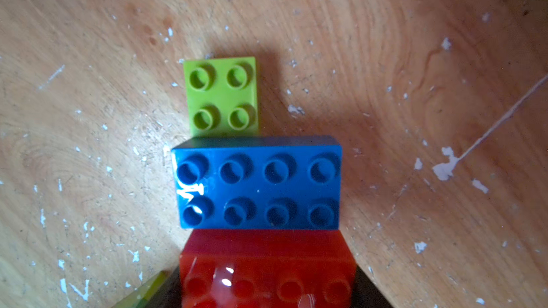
### how far to strafe and how far to raise or lower to aim at the lime brick at x=220, y=94
Reply in plain English.
The sideways and vertical offset from the gripper's axis to the lime brick at x=220, y=94 is 2 centimeters to the left and 6 centimeters up.

### Tell me the along-axis distance from the gripper's tips to the lime brick at x=220, y=94. Reply in plain English.
The forward distance from the fingertips along the gripper's pointing direction to the lime brick at x=220, y=94 is 3 centimeters.

